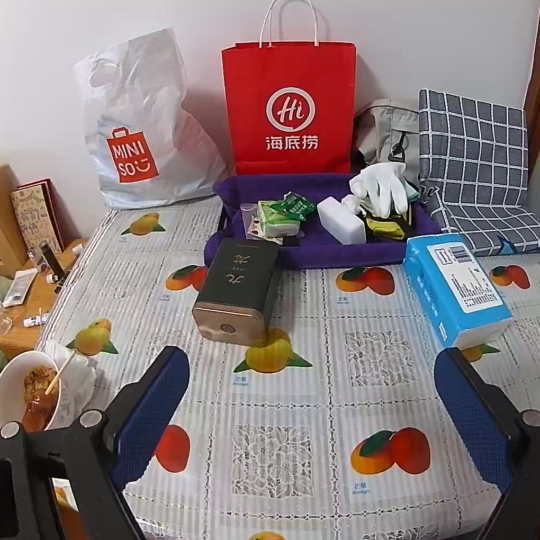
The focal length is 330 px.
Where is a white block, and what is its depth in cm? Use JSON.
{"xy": [342, 224], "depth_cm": 47.4}
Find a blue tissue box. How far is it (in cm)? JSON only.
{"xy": [465, 309], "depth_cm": 34.6}
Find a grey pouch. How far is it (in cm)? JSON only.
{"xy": [386, 128], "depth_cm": 58.2}
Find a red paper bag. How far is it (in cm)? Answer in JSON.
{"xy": [289, 92], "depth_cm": 50.7}
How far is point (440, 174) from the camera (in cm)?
54.6
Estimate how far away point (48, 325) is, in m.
0.363
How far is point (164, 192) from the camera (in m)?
0.541
